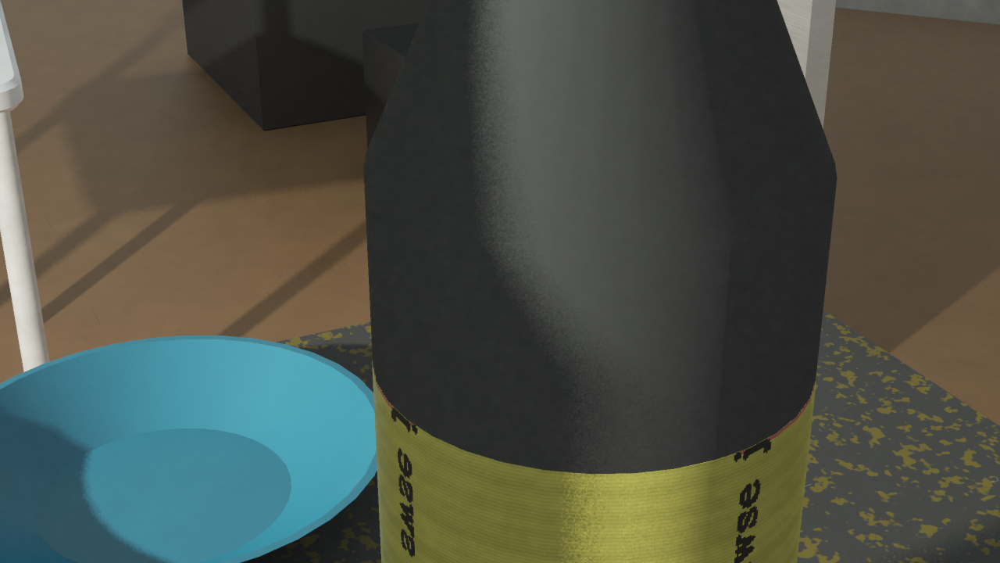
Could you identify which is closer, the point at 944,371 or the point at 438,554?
the point at 438,554

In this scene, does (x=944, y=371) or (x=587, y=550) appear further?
(x=944, y=371)

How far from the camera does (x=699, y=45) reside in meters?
0.201

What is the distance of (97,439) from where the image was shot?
0.496 m

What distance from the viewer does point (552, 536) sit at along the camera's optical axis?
0.724ft

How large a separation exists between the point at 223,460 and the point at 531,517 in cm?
28.4

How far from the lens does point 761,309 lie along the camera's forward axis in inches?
8.31

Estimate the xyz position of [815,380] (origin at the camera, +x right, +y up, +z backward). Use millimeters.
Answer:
(53, -16, -240)

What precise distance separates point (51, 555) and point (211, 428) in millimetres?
83

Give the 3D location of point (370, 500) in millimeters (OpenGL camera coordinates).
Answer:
(-42, -72, -472)

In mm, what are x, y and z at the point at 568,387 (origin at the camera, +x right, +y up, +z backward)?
(10, -15, -209)

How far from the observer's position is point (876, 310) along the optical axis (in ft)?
6.545

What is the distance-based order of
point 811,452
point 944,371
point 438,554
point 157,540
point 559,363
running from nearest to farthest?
point 559,363
point 438,554
point 157,540
point 811,452
point 944,371

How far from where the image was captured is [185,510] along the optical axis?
1.509ft

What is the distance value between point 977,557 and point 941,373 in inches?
57.24

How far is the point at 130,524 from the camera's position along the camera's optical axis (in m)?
0.453

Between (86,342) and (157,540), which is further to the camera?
(86,342)

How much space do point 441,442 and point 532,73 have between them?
6.0 centimetres

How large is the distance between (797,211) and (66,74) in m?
2.954

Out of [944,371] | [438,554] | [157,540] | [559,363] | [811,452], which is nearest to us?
[559,363]

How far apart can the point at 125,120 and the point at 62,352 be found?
926mm

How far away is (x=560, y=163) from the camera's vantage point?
0.654 ft

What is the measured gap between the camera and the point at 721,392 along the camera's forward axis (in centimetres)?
21.3
